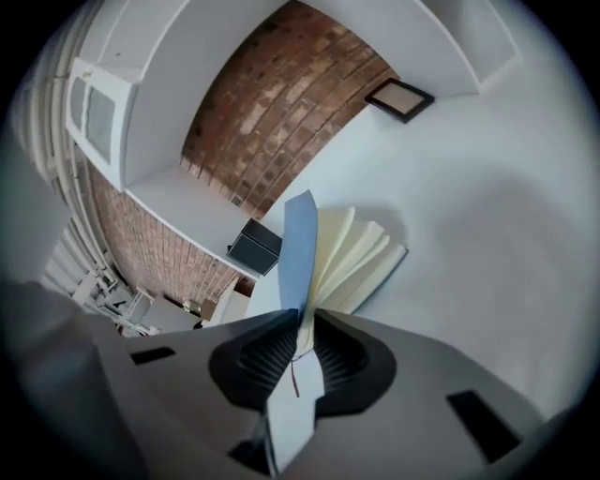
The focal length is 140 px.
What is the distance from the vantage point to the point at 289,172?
1.609 ft

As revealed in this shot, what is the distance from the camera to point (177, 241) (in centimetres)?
75.7

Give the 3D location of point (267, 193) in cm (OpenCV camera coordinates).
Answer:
(-14.2, -18.6, 54.7)

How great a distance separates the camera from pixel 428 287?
11.0 cm

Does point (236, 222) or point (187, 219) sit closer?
point (187, 219)

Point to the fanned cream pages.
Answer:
(355, 258)

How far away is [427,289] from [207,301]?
1.323 meters

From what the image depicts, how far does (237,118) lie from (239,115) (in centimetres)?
1.2

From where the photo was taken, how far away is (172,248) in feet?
2.658

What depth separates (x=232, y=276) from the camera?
3.046ft

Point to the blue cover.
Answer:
[300, 245]

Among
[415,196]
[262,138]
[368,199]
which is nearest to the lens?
[415,196]

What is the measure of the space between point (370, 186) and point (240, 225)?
1.373ft

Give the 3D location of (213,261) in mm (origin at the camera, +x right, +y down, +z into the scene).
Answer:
(-594, 143, 844)

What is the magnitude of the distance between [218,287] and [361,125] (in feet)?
4.445

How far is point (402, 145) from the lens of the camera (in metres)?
0.221

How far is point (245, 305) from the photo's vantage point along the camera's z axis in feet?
2.693

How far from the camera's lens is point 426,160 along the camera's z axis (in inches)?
6.60

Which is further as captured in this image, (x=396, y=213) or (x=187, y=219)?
(x=187, y=219)
